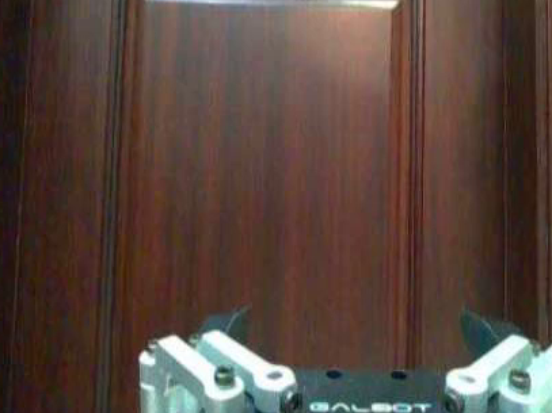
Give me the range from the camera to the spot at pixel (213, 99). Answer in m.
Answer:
0.641 metres
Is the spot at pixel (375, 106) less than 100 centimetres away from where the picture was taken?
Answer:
yep
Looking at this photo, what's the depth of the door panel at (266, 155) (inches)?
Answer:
24.8 inches
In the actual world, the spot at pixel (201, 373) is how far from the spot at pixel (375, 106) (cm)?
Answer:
52.0 centimetres
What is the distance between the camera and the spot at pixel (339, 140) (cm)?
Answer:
61.7 centimetres
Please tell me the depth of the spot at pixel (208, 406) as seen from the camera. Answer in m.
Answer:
0.131 metres
